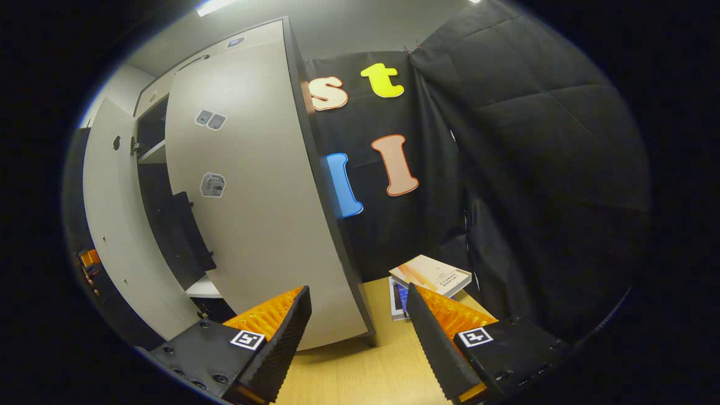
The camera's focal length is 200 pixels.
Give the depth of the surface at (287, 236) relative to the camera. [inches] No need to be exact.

12 in

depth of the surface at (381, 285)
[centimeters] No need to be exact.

72 cm

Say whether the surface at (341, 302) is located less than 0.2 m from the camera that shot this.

no

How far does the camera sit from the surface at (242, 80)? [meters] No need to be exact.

0.24 m

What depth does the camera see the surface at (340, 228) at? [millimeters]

336 mm

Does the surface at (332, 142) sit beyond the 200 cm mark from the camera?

no

